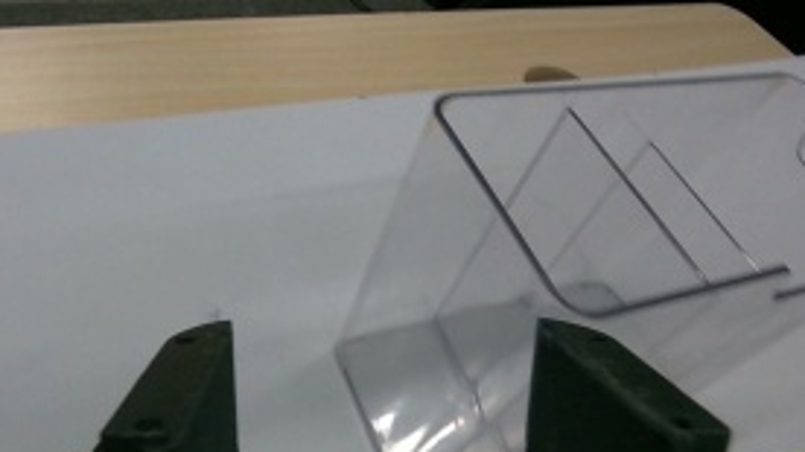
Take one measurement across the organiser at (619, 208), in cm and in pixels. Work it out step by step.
Physical span ≈ 14.8 cm
Edge pixels: (345, 329), (804, 151)
Span in the image = sqrt((804 - 345)^2 + (329 - 151)^2) = 492 px
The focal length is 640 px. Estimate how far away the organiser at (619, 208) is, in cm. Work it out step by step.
Distance = focal length * physical span / span in the image = 640 * 14.8 / 492 = 19.3 cm
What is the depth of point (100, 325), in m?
0.204
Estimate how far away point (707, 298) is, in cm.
13.1
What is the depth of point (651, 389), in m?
0.079
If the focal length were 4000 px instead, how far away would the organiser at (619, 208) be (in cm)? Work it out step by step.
Distance = focal length * physical span / span in the image = 4000 * 14.8 / 492 = 120.3 cm
